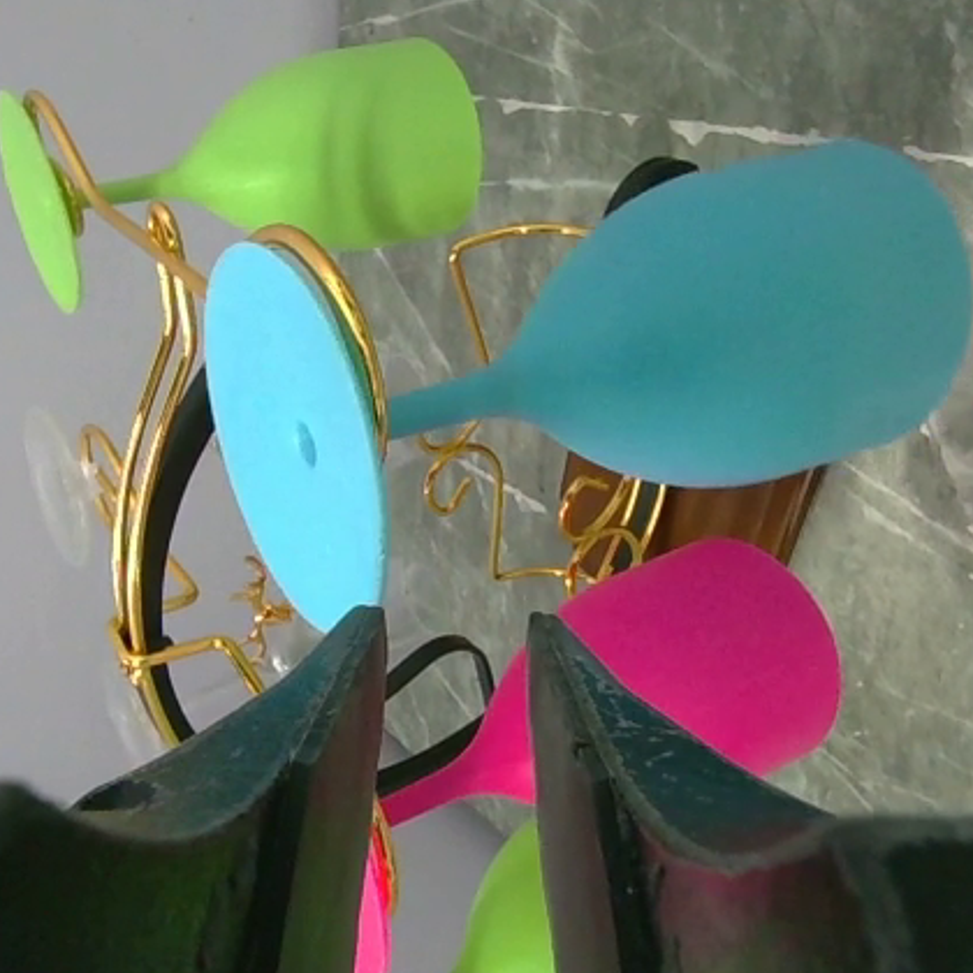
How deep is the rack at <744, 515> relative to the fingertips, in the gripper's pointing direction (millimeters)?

198 millimeters ahead.

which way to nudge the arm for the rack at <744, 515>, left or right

For the rack at <744, 515>, it's right.

